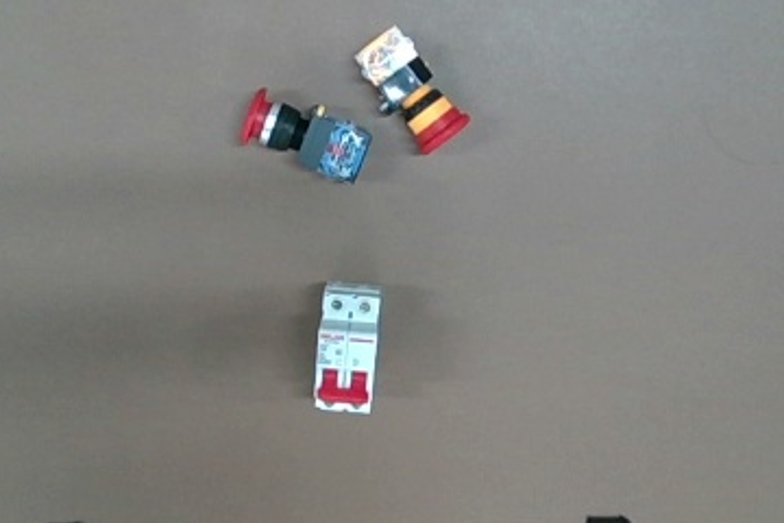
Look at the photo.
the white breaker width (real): 4 cm
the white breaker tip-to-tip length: 8 cm
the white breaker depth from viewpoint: 51 cm
